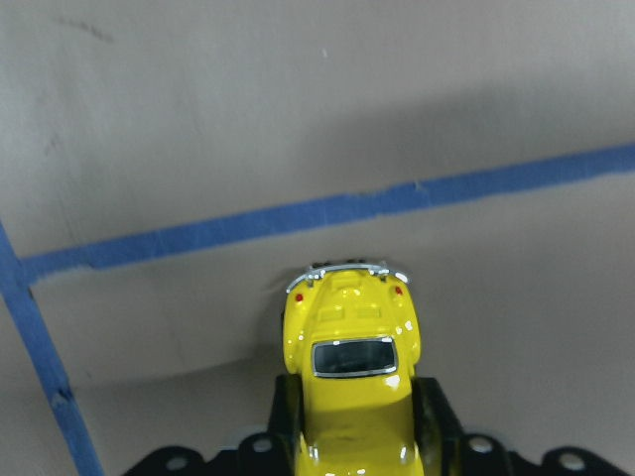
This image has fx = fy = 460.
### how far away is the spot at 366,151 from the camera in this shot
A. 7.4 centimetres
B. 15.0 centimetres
B. 15.0 centimetres

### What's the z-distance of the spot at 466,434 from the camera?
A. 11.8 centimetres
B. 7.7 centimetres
A. 11.8 centimetres

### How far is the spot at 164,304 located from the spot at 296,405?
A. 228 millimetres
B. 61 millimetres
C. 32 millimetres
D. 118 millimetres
B. 61 millimetres

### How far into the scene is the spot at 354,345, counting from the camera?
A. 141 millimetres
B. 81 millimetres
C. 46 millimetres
A. 141 millimetres

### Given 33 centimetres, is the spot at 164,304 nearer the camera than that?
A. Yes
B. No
A. Yes

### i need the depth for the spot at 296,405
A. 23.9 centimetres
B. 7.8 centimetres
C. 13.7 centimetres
C. 13.7 centimetres

